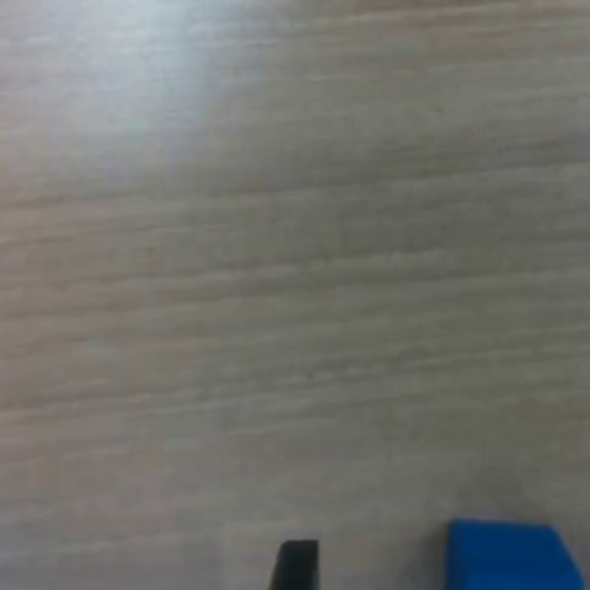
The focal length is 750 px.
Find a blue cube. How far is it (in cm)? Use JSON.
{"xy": [510, 557], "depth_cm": 16.5}
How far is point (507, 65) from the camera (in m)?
0.173
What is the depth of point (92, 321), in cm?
17.5
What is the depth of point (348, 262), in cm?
17.6
